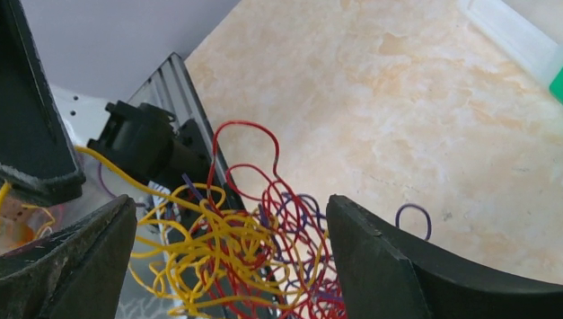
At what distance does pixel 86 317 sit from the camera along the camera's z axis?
97 millimetres

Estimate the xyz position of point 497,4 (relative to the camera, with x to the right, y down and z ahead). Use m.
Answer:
(0.174, -0.126, 0.327)

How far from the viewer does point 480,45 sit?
14.63 inches

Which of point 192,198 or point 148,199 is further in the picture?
point 148,199

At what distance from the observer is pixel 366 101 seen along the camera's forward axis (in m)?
0.422

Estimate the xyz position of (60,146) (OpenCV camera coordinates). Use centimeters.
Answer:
(-6.4, -0.4, 10.6)

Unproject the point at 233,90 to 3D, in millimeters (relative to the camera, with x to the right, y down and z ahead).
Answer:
(-73, -103, 572)

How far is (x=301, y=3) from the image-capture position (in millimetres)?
561

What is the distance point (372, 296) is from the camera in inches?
4.20

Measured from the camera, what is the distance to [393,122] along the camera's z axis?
39.2cm

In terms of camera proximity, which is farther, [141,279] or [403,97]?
[141,279]

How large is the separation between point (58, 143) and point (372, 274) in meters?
0.095

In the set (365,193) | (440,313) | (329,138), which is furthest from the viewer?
(329,138)

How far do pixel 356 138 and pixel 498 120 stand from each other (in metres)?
0.126

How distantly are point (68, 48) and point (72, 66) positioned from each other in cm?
3.6

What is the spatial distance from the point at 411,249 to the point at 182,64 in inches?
26.67

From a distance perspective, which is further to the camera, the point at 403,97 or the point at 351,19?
the point at 351,19

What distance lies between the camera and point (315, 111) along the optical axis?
0.459 metres

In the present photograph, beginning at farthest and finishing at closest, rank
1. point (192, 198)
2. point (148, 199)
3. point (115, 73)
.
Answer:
point (115, 73) > point (148, 199) > point (192, 198)

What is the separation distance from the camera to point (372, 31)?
1.501ft

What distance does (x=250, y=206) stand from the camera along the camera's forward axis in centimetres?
45.9

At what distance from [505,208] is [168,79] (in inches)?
22.70

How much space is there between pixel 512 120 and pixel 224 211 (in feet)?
1.010
